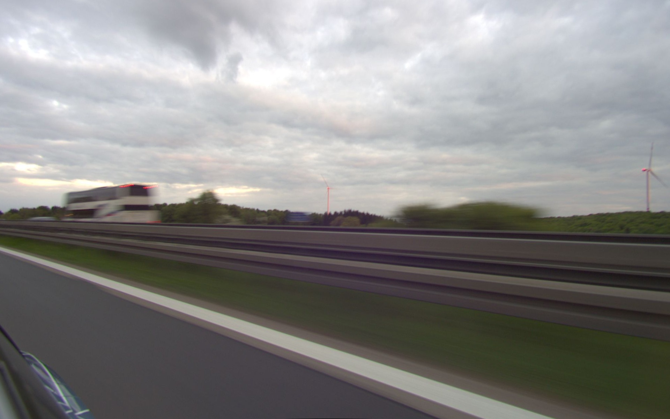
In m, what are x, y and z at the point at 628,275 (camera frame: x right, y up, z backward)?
(3.84, -0.84, -4.47)

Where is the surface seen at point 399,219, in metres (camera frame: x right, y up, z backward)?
(4.65, -0.73, -23.23)

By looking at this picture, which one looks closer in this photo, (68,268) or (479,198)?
(68,268)

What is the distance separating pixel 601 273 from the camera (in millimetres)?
4563

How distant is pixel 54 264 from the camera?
34.1 ft

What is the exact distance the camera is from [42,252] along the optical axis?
1323 centimetres

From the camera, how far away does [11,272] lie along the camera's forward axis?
9.02 m

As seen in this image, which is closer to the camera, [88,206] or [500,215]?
[500,215]

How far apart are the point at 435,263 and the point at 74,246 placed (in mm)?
13681

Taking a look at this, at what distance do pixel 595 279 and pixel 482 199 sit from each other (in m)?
19.8

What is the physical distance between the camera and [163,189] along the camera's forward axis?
27281 mm

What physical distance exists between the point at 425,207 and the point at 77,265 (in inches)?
683

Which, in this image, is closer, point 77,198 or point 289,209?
point 289,209

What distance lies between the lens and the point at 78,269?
9402 millimetres

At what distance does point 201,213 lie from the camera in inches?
1593

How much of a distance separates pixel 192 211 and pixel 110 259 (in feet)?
101

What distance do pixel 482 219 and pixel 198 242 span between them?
14276 millimetres

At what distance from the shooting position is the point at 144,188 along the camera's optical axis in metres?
26.2

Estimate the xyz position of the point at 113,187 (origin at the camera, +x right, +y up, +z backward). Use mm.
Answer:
(-17799, 1656, -28601)

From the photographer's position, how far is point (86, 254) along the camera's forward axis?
1151cm

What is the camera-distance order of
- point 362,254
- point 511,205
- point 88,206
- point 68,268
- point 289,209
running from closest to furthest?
point 362,254, point 68,268, point 511,205, point 289,209, point 88,206

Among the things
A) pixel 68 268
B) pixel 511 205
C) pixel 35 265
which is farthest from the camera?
pixel 511 205

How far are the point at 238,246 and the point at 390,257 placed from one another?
5.01 m
